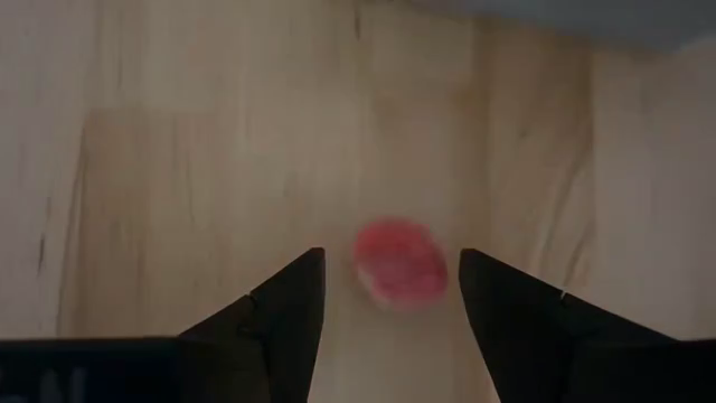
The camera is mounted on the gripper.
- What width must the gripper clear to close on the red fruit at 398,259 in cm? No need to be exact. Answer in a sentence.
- Edge to edge, the red fruit at 398,259 spans 3 cm.
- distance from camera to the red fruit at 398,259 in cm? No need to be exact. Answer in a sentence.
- The z-distance from the camera to the red fruit at 398,259 is 13 cm.
